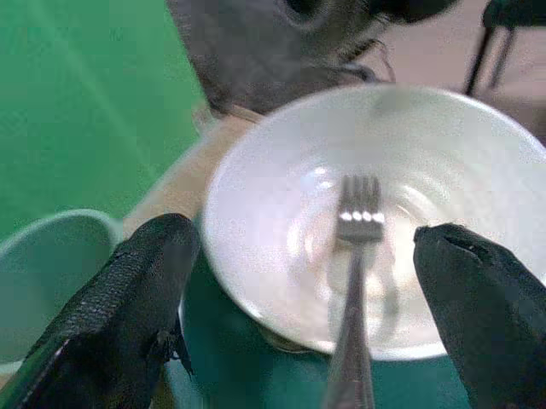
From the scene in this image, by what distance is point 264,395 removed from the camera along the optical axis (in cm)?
17.1

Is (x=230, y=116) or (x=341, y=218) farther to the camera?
(x=230, y=116)

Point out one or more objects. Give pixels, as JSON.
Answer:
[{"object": "fork", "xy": [354, 281]}]

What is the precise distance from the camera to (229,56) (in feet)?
1.836

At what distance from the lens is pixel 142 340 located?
6.8 centimetres

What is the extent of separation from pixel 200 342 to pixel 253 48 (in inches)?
19.84

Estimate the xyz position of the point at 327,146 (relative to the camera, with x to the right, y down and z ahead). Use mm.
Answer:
(33, -37, 223)

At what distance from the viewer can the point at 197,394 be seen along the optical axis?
0.172m

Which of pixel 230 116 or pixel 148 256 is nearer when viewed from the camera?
pixel 148 256

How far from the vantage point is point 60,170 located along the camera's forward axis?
0.751 ft

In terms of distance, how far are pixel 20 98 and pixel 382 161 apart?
0.216m

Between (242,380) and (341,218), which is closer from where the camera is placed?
(242,380)

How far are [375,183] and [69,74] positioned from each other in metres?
0.204

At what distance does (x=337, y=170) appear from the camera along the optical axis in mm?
225

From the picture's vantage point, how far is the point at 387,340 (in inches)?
5.72

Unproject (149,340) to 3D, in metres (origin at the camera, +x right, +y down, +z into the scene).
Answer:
(-0.026, 0.028, 0.071)

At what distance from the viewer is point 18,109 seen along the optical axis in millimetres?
200

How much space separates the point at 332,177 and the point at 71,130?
174 mm
